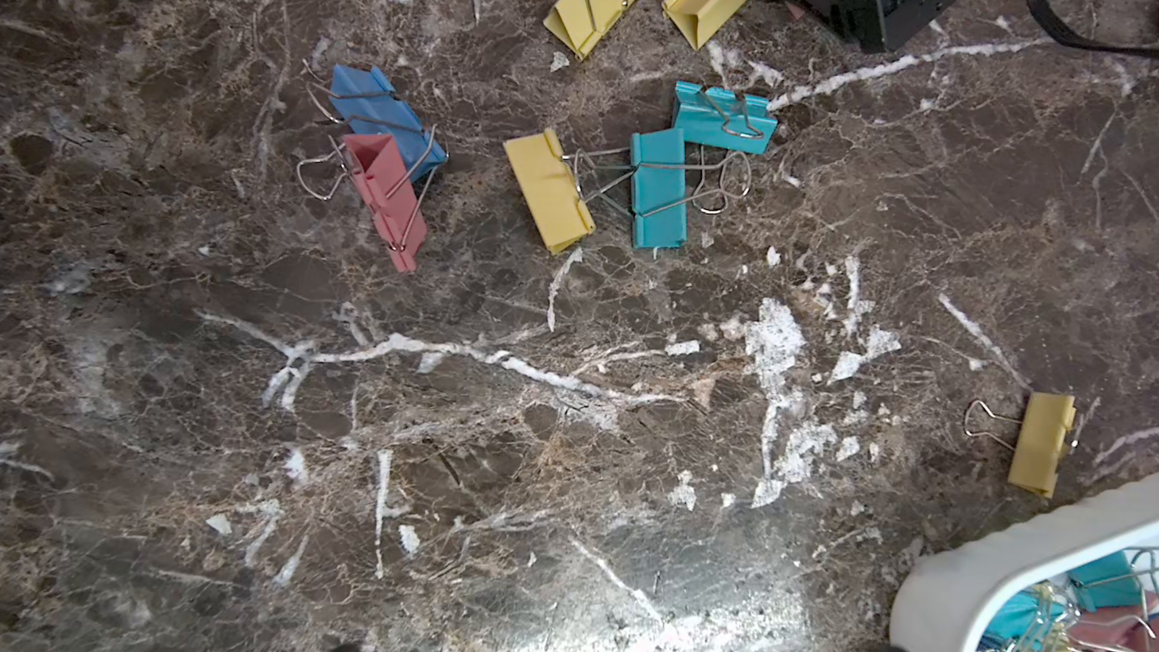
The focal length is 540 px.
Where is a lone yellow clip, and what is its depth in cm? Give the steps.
Location: (1040, 446)
Opposite edges: (1031, 491), (1056, 393)
Apparent size = sqrt((1056 - 1031)**2 + (491 - 393)**2) = 101 px
Real size ~ 5.2 cm
Depth = focal length * real size / apparent size = 540 * 5.2 / 101 = 27.8 cm
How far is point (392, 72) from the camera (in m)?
0.261
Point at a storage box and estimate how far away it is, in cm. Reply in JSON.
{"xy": [938, 598], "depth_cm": 25.4}
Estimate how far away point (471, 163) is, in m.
0.265
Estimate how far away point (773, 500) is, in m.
0.283
